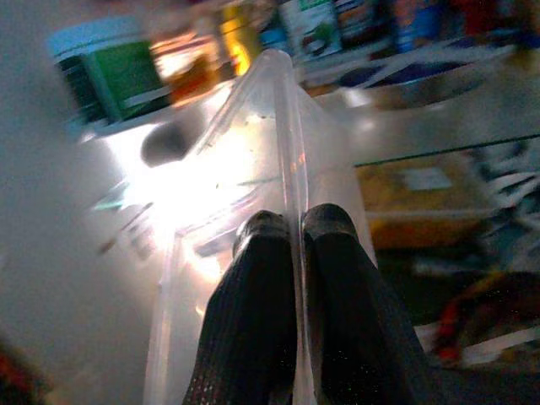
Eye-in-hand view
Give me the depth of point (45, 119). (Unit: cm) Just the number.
31.1
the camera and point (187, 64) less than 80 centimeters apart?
Yes.
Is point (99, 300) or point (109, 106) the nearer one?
point (109, 106)
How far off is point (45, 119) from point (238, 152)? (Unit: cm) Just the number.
24.7
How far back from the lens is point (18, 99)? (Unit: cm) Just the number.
29.3
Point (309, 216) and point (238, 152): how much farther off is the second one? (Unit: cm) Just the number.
7.3
